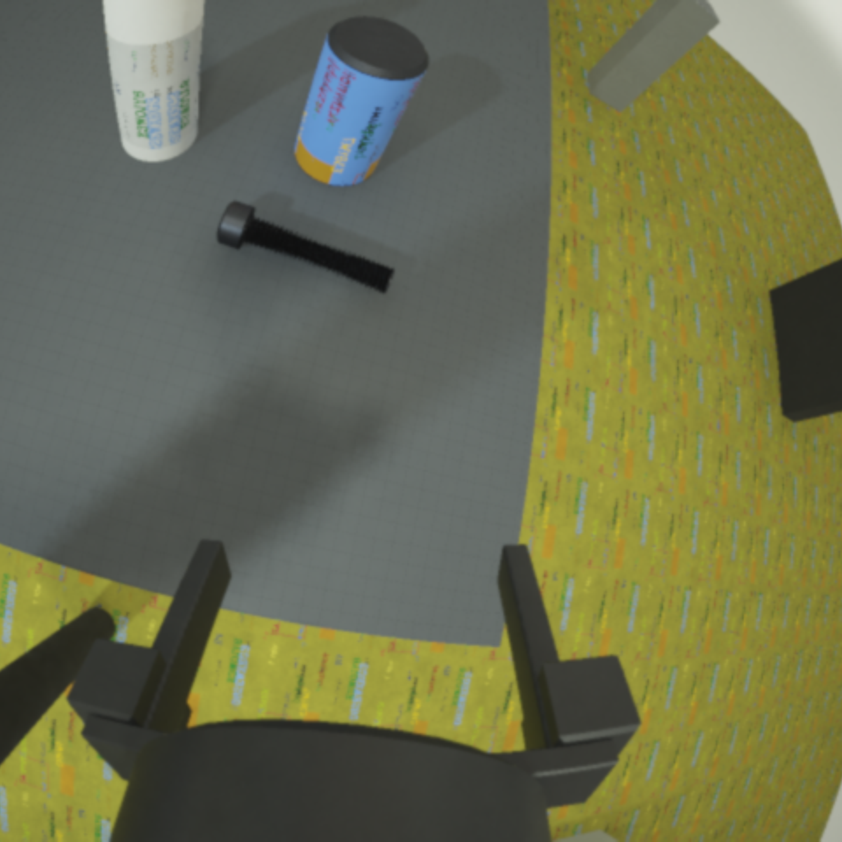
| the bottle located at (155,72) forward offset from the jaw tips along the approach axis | 0.187 m |
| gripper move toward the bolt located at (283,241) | 0.066 m to the left; 0.068 m up; 0.218 m forward |
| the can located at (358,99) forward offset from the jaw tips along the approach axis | 0.212 m |
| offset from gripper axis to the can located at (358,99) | 0.015 m to the left; 0.159 m up |
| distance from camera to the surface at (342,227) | 0.348 m |
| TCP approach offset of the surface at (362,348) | 0.213 m |
